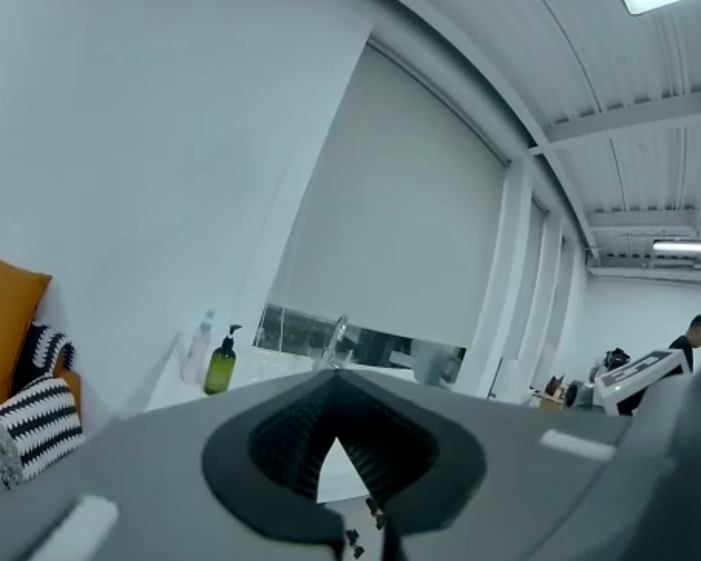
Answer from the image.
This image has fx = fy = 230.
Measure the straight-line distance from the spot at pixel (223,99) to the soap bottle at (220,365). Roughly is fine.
84 cm

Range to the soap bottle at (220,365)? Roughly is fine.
49 cm

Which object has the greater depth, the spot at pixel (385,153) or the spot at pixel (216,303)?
The spot at pixel (385,153)

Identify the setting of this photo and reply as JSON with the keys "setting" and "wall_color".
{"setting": "indoor room", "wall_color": "white"}

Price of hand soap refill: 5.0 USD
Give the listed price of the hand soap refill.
5.0 USD

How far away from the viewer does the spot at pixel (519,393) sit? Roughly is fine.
212 cm

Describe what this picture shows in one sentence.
A wide-angle view from a gripper shows a bright white room with two bottles by a window with a lowered blind, patterned and orange cushions on the left, and people in the background on the right.

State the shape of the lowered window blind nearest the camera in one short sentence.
It is a flat rectangular panel that looks slanted in this view.

